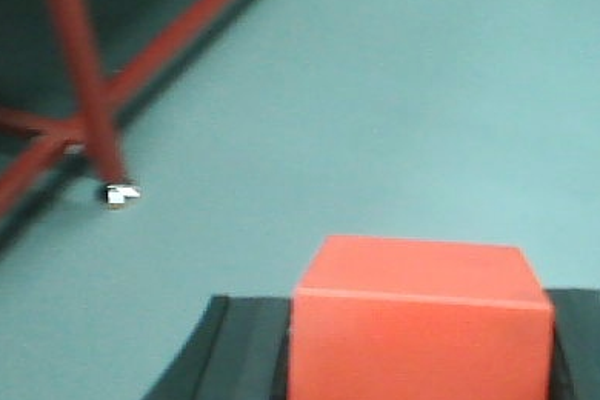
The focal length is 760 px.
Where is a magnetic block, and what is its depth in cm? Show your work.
Pixel: (419, 360)
Endpoints: (288, 381), (546, 395)
Size in pixels = sqrt((546 - 288)^2 + (395 - 381)^2) = 258 px
Physical size ≈ 3.3 cm
Depth = focal length * physical size / size in pixels = 760 * 3.3 / 258 = 9.7 cm
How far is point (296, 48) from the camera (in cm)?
199.9
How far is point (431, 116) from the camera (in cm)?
178.8
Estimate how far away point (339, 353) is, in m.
0.095
